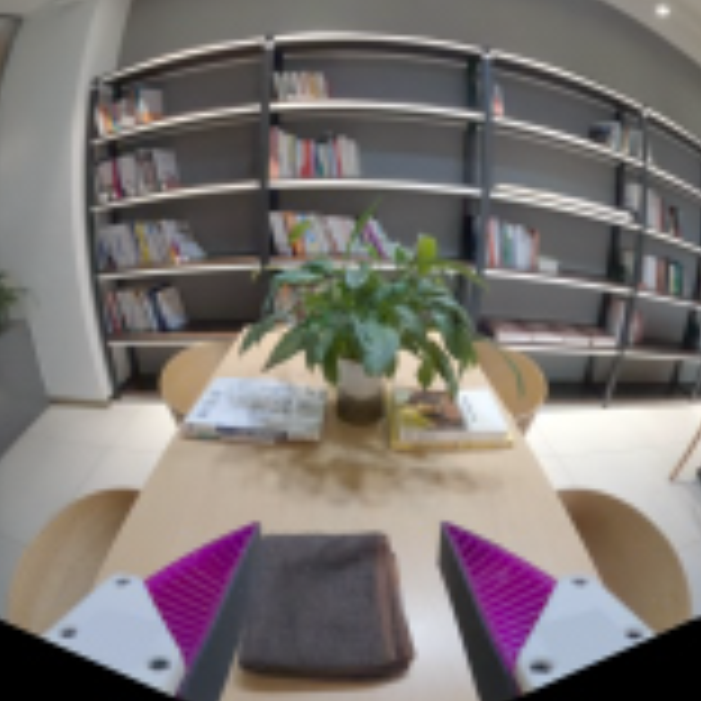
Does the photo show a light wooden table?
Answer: Yes.
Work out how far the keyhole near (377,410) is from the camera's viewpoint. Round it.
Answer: I can't see the keyhole here.
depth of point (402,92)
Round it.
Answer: Approximately 1.78 metres.
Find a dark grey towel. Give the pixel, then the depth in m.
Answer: (325,599), 0.36 metres
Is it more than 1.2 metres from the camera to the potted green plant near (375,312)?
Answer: No.
